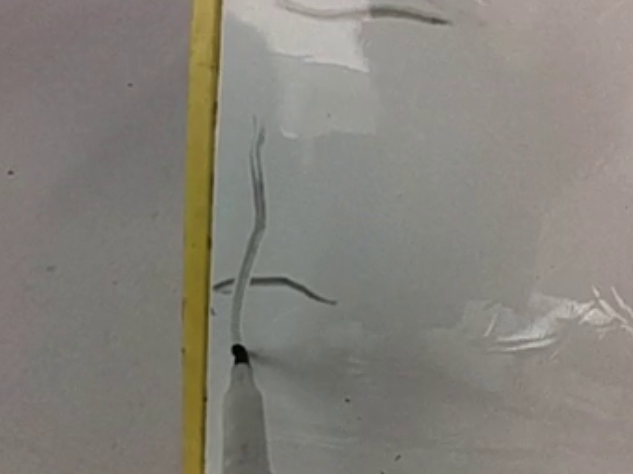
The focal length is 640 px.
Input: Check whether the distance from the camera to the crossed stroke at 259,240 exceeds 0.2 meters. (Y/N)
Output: N
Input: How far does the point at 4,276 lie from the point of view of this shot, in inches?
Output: 10 inches
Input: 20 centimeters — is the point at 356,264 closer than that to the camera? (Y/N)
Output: Y
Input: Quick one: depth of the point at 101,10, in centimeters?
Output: 40 centimeters
